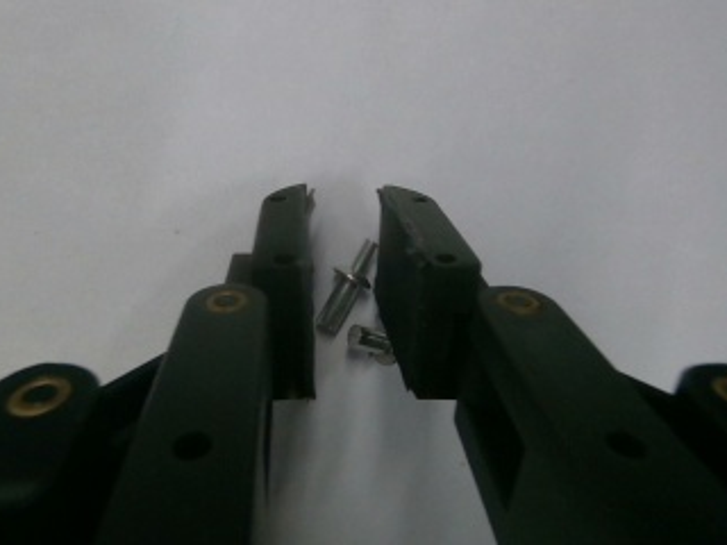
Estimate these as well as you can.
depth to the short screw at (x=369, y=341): 4 in
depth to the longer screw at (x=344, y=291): 4 in
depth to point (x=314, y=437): 4 in
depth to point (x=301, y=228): 3 in
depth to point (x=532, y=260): 5 in
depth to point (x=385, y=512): 4 in
